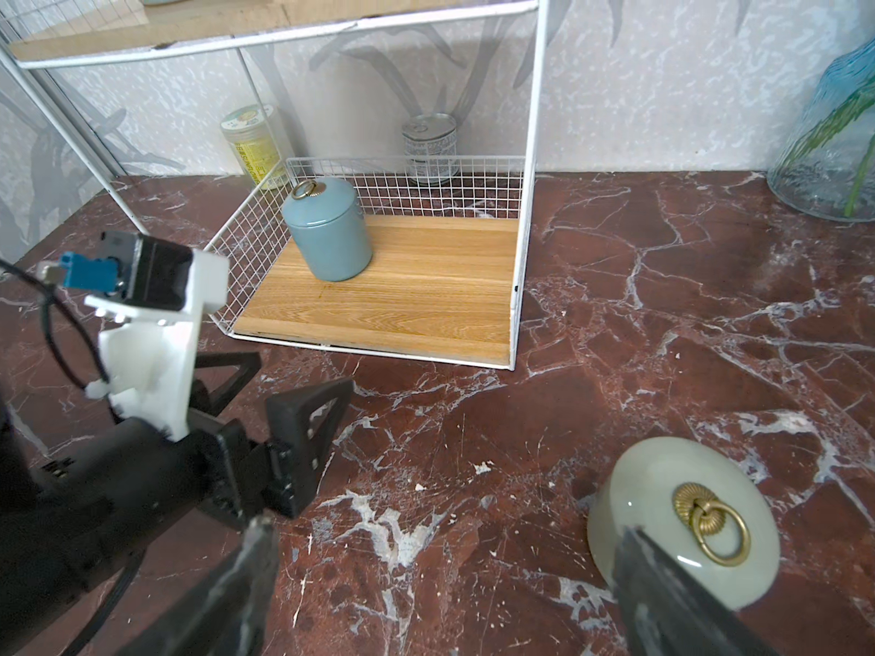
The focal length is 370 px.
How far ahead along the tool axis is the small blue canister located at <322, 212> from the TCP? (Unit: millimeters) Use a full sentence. The approach depth from the fingertips to the small blue canister located at <322, 212> is about 299 mm.
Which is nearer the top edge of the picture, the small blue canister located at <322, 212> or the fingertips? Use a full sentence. The small blue canister located at <322, 212> is closer to the top edge than the fingertips.
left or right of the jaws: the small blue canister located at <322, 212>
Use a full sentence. In the photo, the small blue canister located at <322, 212> is found to the left of the gripper.
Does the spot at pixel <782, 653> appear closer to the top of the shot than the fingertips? No.
